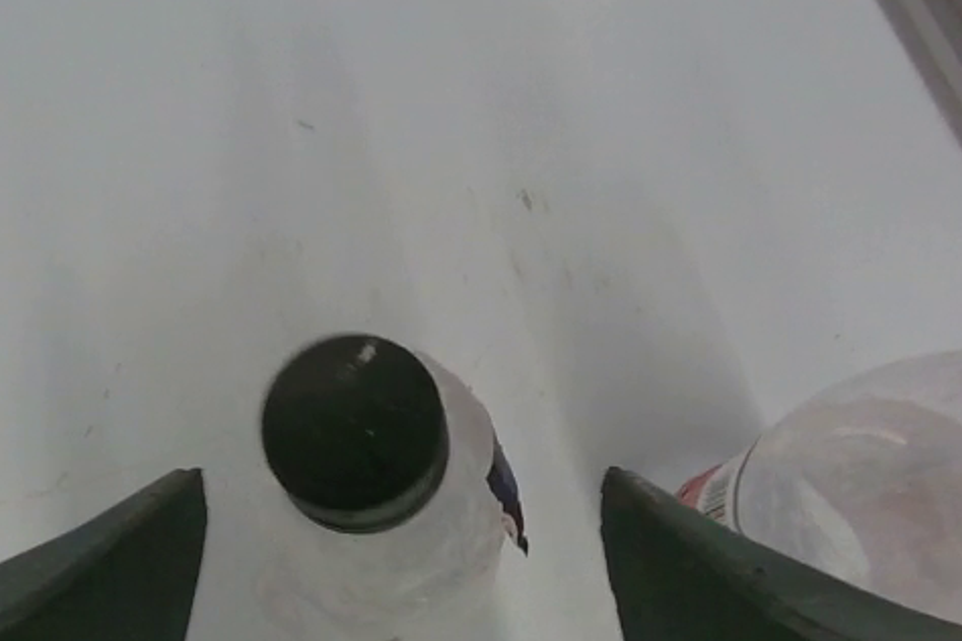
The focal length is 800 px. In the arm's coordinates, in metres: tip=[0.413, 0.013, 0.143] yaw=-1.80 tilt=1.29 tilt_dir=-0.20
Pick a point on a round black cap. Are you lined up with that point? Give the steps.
Round black cap: pixel (354, 431)
Spot straight below the gripper: (400, 490)
Gap right in the image ≈ -0.005 m
Gap up in the image ≈ 0.003 m
Image right, in the arm's axes = (cos(yaw), sin(yaw)) = (cos(-1.80), sin(-1.80)) = (-0.227, -0.974)
Image up, in the arm's axes = (-sin(yaw), cos(yaw)) = (0.974, -0.227)
Move = gap right × image right + gap up × image up = -0.005 × (-0.227, -0.974) + 0.003 × (0.974, -0.227) = (0.004, 0.004) m
Target = tip + move = (0.413, 0.013) + (0.004, 0.004) = (0.417, 0.017) m
Length of the move = √(0.004² + 0.004²) = 0.006 m
Lined up (within 0.02 m)? 0.006 < 0.02, so yes
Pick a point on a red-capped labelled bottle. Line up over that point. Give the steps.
Red-capped labelled bottle: pixel (896, 487)
Spot straight below the gripper: (400, 490)
Gap right in the image ≈ 0.095 m
Gap up in the image ≈ 0.002 m
Image right, in the arm's axes = (cos(yaw), sin(yaw)) = (cos(-1.80), sin(-1.80)) = (-0.227, -0.974)
Image up, in the arm's axes = (-sin(yaw), cos(yaw)) = (0.974, -0.227)
Move = gap right × image right + gap up × image up = 0.095 × (-0.227, -0.974) + 0.002 × (0.974, -0.227) = (-0.020, -0.093) m
Target = tip + move = (0.413, 0.013) + (-0.020, -0.093) = (0.393, -0.080) m
Length of the move = √((-0.020)² + (-0.093)²) = 0.095 m
Lined up to begin with (within 0.02 m)? 0.095 ≥ 0.02, so no
